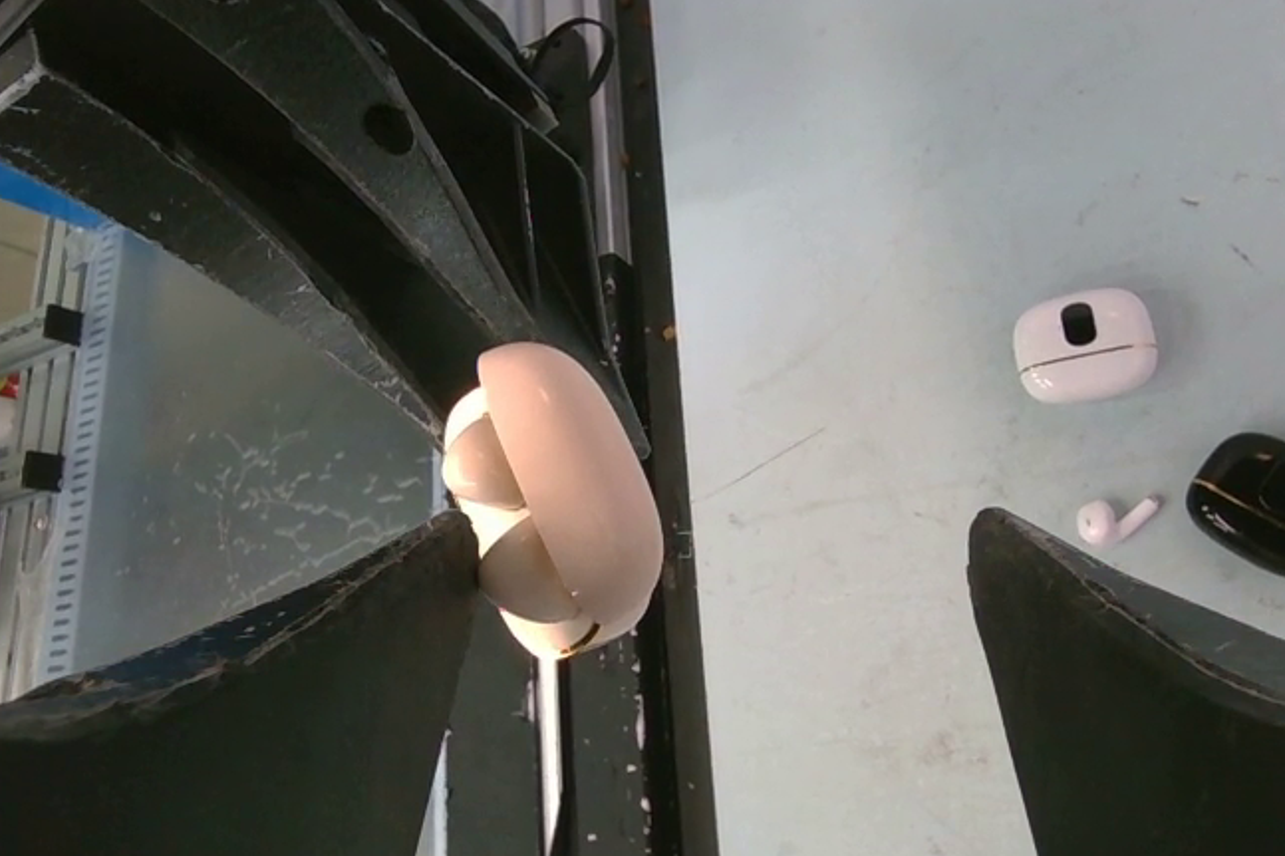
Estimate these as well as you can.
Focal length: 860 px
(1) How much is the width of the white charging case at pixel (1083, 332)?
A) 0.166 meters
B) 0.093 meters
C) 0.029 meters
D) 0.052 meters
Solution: D
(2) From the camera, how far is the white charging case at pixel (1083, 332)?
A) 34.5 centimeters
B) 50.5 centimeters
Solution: A
